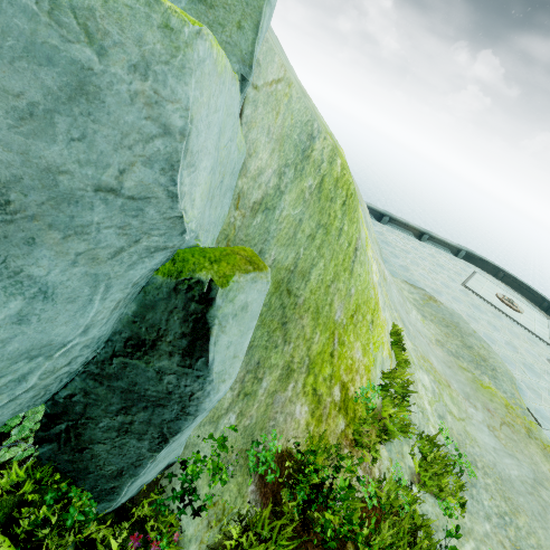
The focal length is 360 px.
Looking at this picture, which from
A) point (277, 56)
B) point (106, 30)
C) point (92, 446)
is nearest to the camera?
point (106, 30)

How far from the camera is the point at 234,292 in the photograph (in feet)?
10.2

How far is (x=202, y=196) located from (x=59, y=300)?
4.16 feet

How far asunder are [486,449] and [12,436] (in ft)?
31.8

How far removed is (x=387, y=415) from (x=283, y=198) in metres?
4.28

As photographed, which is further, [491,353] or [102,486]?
[491,353]

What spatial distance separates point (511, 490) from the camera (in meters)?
8.01

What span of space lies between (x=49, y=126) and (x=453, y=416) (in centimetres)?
1016

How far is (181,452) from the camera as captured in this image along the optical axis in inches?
174

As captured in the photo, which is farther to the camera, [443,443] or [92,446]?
[443,443]

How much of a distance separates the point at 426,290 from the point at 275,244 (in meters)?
15.5

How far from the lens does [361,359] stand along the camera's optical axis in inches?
245

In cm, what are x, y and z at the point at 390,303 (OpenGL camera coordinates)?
(348, -82, -1051)

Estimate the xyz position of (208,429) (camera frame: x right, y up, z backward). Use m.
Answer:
(-0.84, -1.98, -4.84)

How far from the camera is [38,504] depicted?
11.8 ft

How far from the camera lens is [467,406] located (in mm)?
9959

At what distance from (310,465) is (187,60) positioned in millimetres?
5079

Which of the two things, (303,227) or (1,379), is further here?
(303,227)

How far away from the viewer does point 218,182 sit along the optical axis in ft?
11.6

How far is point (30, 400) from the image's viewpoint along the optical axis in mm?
3136

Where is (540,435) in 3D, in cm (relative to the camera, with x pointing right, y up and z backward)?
(801, -480, -1060)

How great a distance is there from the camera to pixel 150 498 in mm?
4341

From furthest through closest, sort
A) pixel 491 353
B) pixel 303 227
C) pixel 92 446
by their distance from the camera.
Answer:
pixel 491 353 → pixel 303 227 → pixel 92 446
